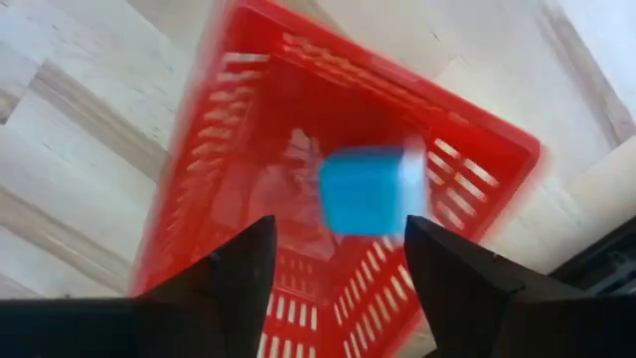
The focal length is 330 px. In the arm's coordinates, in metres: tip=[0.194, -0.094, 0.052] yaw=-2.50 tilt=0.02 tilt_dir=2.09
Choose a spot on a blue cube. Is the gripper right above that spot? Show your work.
Blue cube: pixel (371, 192)
Where the gripper would land: (341, 193)
Error right in the picture ≈ 0.013 m
Error up in the picture ≈ 0.001 m
Picture right, in the arm's axes = (cos(yaw), sin(yaw)) = (cos(-2.50), sin(-2.50)) = (-0.801, -0.598)
Picture up, in the arm's axes = (-sin(yaw), cos(yaw)) = (0.598, -0.801)
Move = error right × picture right + error up × picture up = 0.013 × (-0.801, -0.598) + 0.001 × (0.598, -0.801) = (-0.010, -0.009) m
Target = tip + move = (0.194, -0.094) + (-0.010, -0.009) = (0.184, -0.103) m
Length of the move = √((-0.010)² + (-0.009)²) = 0.013 m
Lined up (within 0.02 m)? 0.013 < 0.02, so yes
